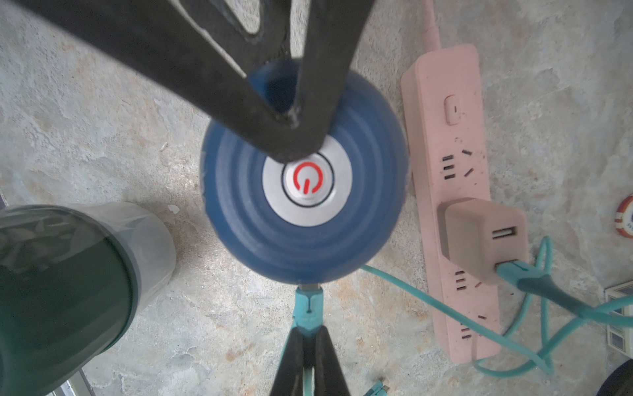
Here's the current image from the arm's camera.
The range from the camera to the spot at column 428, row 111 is 6.4 in.
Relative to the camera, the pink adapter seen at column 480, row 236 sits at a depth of 5.0 in.
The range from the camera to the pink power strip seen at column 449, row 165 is 6.6 in.
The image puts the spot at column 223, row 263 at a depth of 7.8 in.
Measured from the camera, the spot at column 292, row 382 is 2.5 in away.
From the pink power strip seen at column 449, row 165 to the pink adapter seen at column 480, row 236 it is 2.4 in.
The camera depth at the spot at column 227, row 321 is 8.1 in.
